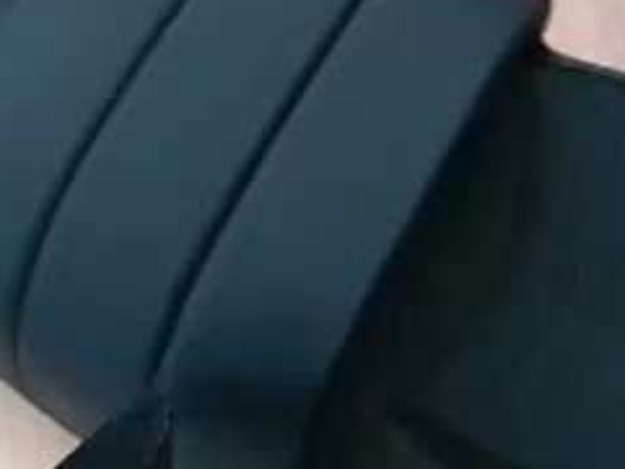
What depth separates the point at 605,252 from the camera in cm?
12.7

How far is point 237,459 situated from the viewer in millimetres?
111

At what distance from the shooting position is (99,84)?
0.12 meters

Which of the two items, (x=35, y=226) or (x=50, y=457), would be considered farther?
(x=50, y=457)

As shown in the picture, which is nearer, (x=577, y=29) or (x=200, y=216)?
(x=200, y=216)

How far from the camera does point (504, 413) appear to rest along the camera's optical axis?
0.12 meters

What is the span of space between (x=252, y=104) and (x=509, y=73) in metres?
0.04

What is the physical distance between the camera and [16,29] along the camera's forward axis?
0.12 meters

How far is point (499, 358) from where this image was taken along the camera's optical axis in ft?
0.40

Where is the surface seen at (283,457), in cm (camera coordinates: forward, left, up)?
(10.9, 0.4, -2.9)

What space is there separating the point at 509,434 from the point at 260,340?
36 mm

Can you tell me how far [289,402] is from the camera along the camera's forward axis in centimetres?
10.8

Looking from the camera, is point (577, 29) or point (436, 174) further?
point (577, 29)

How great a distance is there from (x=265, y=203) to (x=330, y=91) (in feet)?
0.06

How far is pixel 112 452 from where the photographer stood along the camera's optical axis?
8.1cm

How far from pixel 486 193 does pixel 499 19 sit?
2.5 centimetres

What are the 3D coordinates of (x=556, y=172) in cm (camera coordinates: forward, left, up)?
(13.4, -3.6, 0.9)

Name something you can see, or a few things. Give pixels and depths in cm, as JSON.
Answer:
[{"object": "ribbed strap", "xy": [255, 198], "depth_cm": 11.3}]
